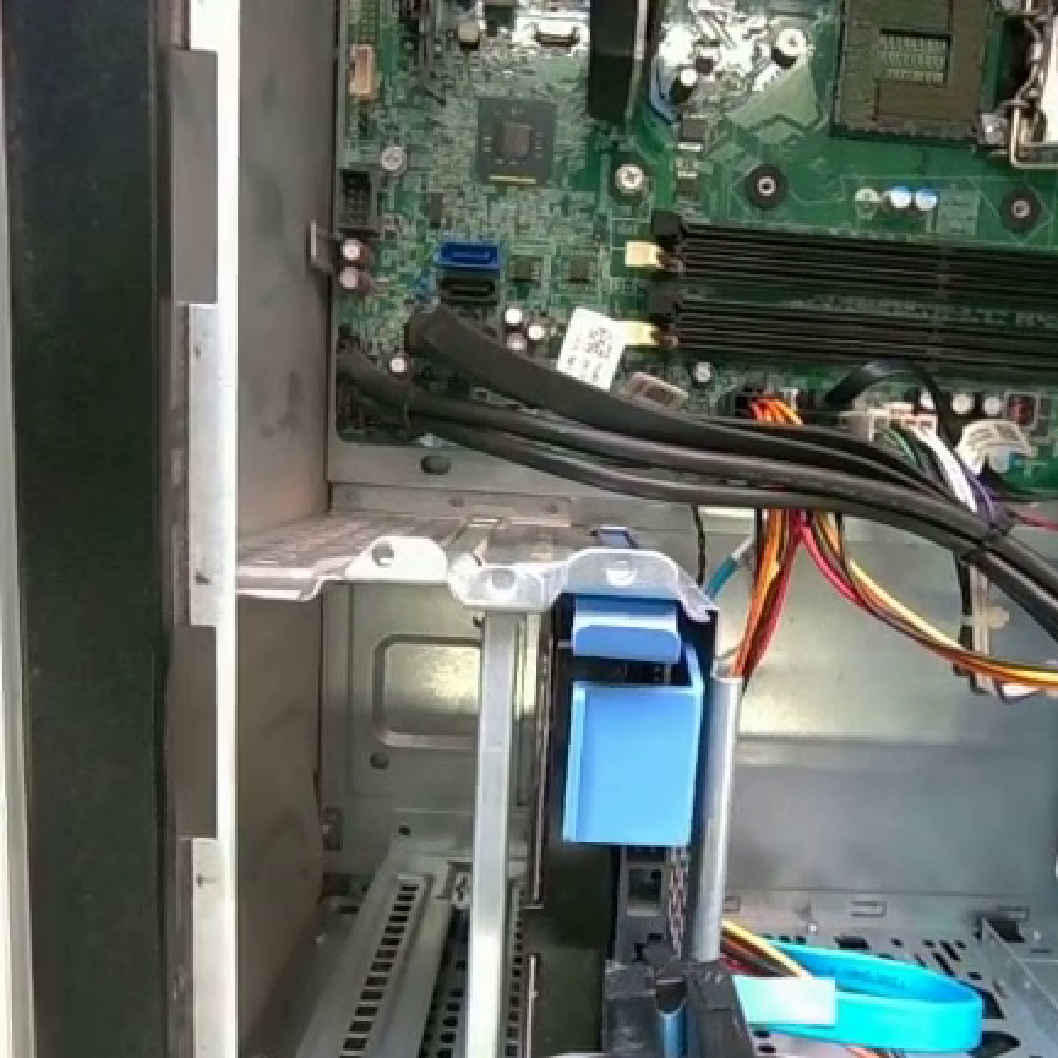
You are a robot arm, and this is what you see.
(1) depth from camera for the chip seen at column 515, row 153
I need it in m. Digits only.
Solution: 0.269
(2) Width across the chip seen at column 515, row 153, please. I need it in m. Digits only.
Solution: 0.020
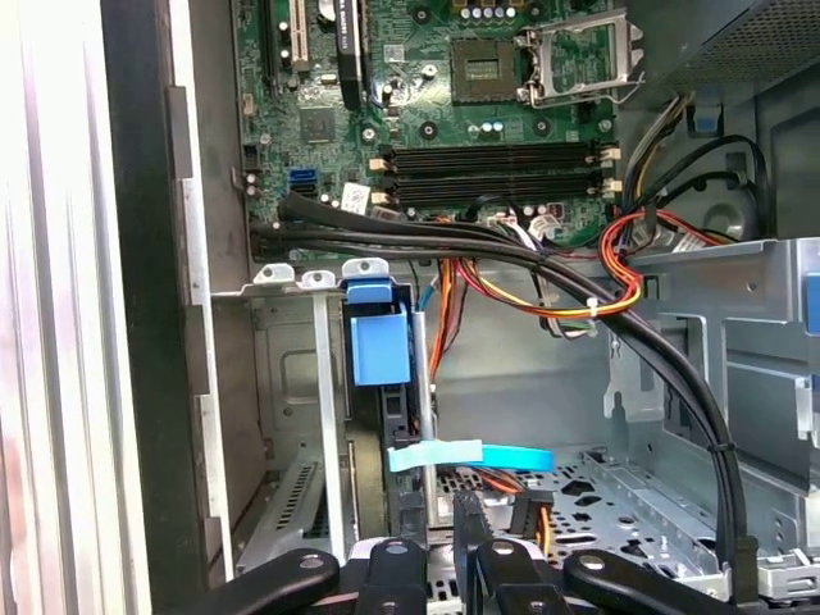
(3) depth from camera for the chip seen at column 317, row 122
I need it in m. Digits only.
Solution: 0.323
